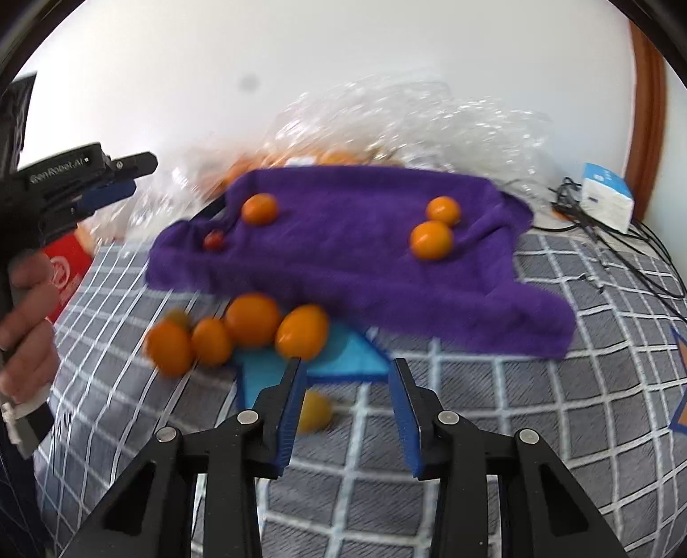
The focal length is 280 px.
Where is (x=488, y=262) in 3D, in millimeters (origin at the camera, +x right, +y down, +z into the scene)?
(114, -15, 197)

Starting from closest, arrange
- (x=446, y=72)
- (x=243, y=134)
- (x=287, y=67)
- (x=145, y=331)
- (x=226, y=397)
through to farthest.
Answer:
(x=226, y=397), (x=145, y=331), (x=446, y=72), (x=287, y=67), (x=243, y=134)

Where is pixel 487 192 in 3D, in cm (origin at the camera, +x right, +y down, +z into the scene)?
(15.7, -9.7, 26.2)

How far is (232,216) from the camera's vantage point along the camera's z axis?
31.5 centimetres

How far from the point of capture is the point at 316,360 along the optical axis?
0.573 feet

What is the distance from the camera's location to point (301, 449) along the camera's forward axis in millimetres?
130

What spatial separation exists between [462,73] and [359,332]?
435mm

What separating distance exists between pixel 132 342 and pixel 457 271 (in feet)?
0.986

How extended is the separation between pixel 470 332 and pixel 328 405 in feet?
0.317

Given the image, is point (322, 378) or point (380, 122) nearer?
point (322, 378)

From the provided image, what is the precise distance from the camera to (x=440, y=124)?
334 millimetres

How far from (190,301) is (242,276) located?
0.076 metres

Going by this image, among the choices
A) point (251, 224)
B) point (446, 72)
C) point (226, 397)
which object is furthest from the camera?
point (446, 72)

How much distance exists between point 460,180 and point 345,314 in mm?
216

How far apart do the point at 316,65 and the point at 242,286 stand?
0.405m

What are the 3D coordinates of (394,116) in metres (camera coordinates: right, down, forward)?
(0.077, -0.251, 0.366)

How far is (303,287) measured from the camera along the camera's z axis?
0.613 ft

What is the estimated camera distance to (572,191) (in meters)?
0.319

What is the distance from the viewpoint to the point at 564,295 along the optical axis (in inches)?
7.02

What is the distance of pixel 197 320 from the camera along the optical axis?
0.699ft

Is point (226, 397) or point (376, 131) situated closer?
point (226, 397)

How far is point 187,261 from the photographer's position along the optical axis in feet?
0.730
